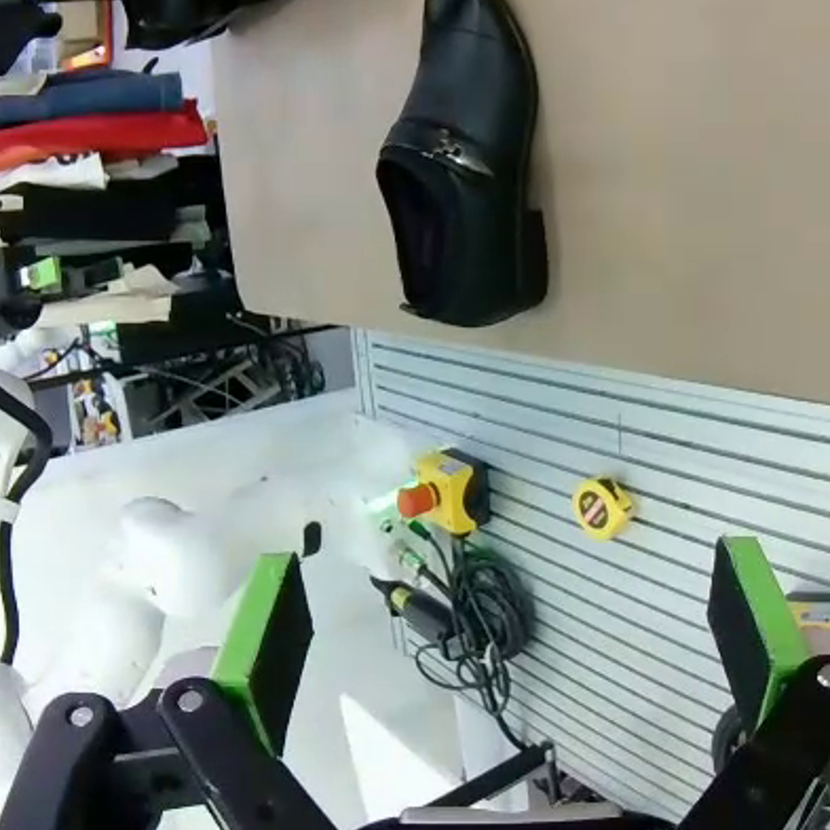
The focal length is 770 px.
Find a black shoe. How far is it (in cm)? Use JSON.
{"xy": [450, 170], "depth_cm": 49.7}
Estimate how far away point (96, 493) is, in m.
1.593
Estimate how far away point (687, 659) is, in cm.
70.1
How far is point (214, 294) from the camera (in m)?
3.029
